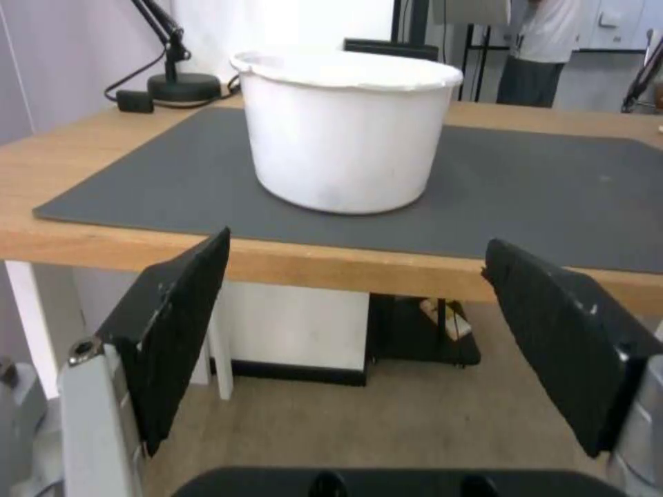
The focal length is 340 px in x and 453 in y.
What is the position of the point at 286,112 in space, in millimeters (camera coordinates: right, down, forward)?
(-38, -86, 285)

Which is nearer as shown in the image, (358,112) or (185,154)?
(358,112)

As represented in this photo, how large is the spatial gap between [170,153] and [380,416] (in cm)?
93.5

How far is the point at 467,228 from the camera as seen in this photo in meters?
0.316

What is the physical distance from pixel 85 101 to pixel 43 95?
0.361ft

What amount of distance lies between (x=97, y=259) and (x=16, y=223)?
70mm

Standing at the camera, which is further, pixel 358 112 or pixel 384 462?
pixel 384 462

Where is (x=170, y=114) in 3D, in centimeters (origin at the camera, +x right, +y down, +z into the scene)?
(-28.0, -17.6, 58.4)

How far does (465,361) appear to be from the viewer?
1.255 meters

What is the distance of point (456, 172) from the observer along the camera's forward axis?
423 millimetres

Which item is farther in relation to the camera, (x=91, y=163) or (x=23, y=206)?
(x=91, y=163)

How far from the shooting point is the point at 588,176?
0.442 meters

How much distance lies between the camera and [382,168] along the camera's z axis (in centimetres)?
29.8

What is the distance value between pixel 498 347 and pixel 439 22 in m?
1.458

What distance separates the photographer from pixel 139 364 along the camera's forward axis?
2.99 inches

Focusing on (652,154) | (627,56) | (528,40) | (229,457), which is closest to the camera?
(652,154)

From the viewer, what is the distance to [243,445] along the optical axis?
3.335ft

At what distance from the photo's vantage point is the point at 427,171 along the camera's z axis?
1.124ft

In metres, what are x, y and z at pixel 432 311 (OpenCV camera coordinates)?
(0.427, 0.199, 1.403)

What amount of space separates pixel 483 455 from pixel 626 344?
3.738 feet

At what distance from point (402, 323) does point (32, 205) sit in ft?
3.975

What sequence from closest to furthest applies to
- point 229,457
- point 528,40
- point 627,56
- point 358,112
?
point 358,112 < point 229,457 < point 528,40 < point 627,56

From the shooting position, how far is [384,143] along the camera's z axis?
0.285 meters
